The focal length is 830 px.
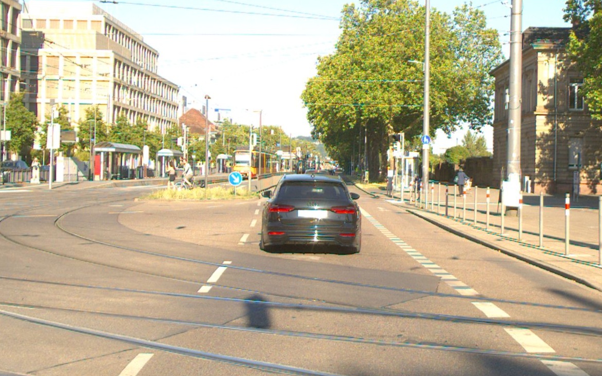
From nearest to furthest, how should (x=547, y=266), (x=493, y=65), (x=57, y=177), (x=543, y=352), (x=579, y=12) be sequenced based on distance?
(x=543, y=352)
(x=547, y=266)
(x=579, y=12)
(x=57, y=177)
(x=493, y=65)

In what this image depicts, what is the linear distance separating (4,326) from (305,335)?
9.25 feet

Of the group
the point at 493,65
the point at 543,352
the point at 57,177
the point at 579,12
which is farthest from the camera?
the point at 493,65

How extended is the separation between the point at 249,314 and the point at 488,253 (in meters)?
8.62

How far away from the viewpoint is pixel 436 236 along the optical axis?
68.0 feet

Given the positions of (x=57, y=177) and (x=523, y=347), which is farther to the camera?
(x=57, y=177)

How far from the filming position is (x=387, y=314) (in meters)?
8.73

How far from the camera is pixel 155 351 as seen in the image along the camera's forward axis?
22.9 feet

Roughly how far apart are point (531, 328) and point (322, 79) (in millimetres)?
71151

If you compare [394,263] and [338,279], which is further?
[394,263]

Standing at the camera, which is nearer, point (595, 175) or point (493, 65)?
point (595, 175)

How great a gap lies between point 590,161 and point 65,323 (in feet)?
174

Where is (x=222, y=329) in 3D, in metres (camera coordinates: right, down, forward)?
(-0.74, 1.28, 7.99)

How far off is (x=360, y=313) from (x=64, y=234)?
38.1ft

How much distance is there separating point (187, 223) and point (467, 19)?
192 feet

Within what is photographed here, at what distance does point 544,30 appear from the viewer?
61985 mm

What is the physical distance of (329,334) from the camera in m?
7.71

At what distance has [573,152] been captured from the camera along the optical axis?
185 feet

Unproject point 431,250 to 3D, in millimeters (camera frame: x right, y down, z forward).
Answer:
(2644, 1200, 16689)

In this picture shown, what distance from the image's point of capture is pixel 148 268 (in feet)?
41.6

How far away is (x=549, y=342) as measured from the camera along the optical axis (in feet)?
23.9

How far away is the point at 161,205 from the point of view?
32.9 meters

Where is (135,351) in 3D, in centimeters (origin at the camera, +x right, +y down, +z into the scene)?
(-135, 127, 691)
